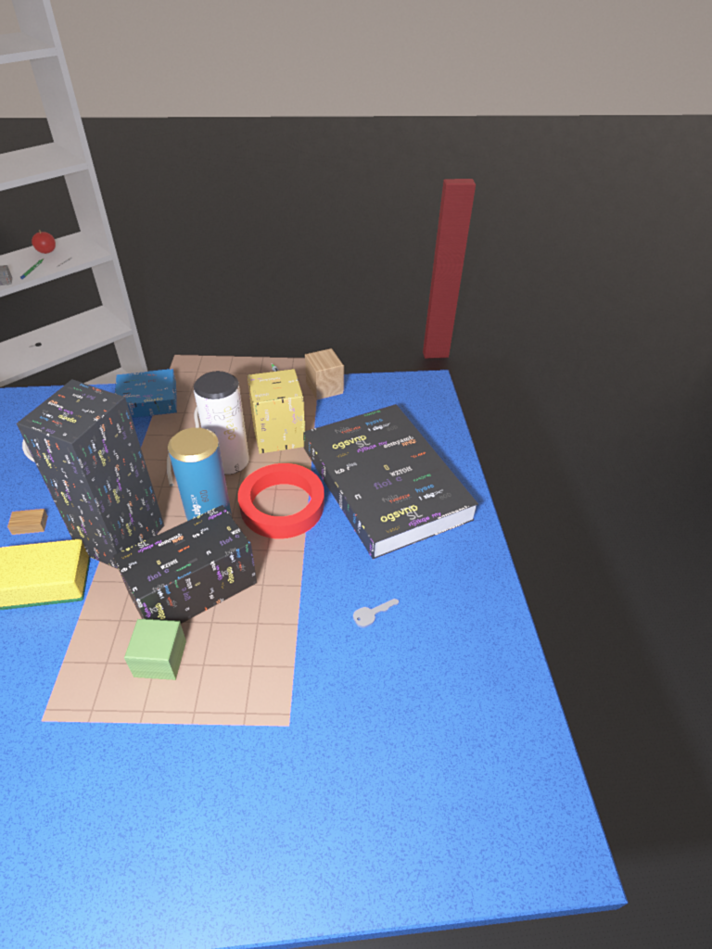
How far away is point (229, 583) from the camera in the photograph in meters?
0.67

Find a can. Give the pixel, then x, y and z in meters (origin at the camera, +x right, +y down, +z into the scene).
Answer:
(198,471), at (-0.167, -0.003, 0.663)

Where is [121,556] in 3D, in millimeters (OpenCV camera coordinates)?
(-238, 83, 633)

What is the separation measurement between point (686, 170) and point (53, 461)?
4.59m

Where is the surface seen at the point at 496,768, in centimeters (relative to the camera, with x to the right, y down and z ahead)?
(12.8, 26.9, 56.9)

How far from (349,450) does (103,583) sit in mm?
334

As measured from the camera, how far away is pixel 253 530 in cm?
75.2

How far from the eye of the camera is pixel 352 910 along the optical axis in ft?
1.61

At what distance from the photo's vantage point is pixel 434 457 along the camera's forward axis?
80.7cm

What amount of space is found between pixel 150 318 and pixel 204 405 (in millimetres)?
2108

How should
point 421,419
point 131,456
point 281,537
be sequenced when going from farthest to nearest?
point 421,419, point 281,537, point 131,456

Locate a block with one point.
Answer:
[28,521]

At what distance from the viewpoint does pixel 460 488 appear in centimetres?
76.9

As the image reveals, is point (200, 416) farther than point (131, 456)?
Yes

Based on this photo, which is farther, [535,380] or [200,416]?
[535,380]

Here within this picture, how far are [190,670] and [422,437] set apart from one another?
1.344 feet

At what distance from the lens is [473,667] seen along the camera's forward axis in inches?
25.11

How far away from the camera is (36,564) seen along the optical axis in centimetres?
66.7

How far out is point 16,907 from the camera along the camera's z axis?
1.599 feet
